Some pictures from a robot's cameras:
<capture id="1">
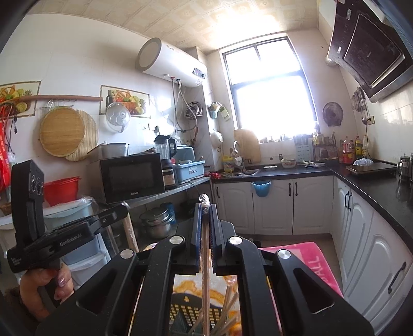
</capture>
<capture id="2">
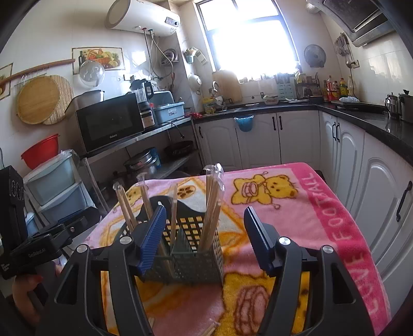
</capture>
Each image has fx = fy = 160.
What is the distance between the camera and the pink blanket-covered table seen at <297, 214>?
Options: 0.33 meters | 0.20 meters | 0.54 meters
0.33 meters
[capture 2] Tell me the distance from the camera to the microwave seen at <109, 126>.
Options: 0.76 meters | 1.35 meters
0.76 meters
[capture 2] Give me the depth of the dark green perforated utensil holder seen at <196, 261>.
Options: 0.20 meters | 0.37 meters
0.20 meters
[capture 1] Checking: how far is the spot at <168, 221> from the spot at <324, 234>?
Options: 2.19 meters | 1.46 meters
1.46 meters
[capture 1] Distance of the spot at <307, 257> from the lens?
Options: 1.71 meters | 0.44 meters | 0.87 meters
0.44 meters
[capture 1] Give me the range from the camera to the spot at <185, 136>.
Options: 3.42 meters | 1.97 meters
1.97 meters
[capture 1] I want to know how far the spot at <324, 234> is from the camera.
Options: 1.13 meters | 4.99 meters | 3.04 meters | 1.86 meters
1.13 meters
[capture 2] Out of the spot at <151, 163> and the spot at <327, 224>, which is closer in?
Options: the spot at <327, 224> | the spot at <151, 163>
the spot at <327, 224>
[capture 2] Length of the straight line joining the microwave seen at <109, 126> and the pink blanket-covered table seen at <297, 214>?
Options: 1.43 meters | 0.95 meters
0.95 meters
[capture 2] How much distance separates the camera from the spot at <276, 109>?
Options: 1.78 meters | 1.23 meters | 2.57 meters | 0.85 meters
1.23 meters
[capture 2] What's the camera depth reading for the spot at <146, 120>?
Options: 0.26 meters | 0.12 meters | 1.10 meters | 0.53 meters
1.10 meters
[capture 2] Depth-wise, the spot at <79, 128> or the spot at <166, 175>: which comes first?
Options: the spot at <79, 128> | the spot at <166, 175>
the spot at <79, 128>
